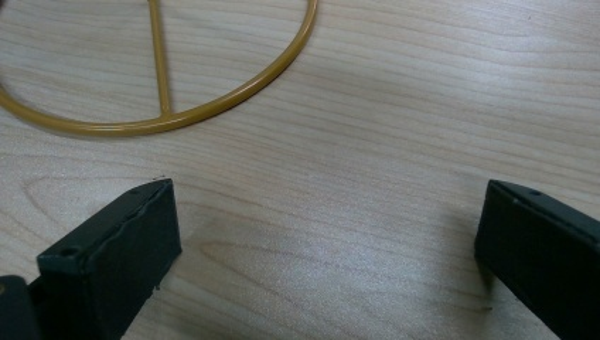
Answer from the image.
Operator: From the camera's point of view, is the spot at (382, 167) or the spot at (179, 60) farther away? Answer in JSON.
Robot: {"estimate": "spot at (179, 60)"}
Operator: Say the depth of the spot at (266, 224). In inches, please. Answer in JSON.
Robot: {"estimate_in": 3.9}
Operator: Tell me: the spot at (556, 221) or the spot at (462, 61), which is nearer the camera? Answer in JSON.
Robot: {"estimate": "spot at (556, 221)"}
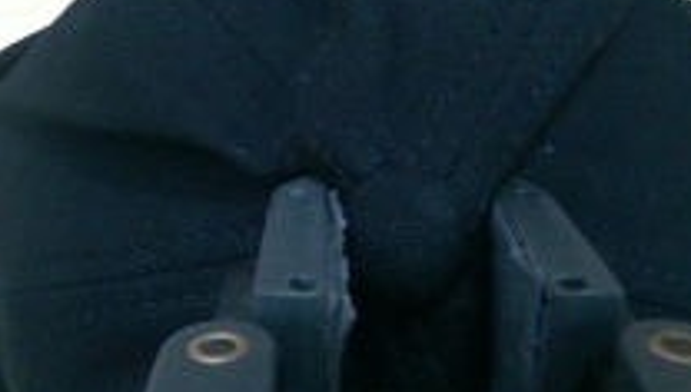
Operator: From the camera's point of view, is the spot at (267, 14) or the spot at (446, 317) farther away? Answer in JSON.
Robot: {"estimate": "spot at (267, 14)"}
Operator: Say the depth of the spot at (54, 287). In inches, please. Answer in JSON.
Robot: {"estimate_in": 4.5}
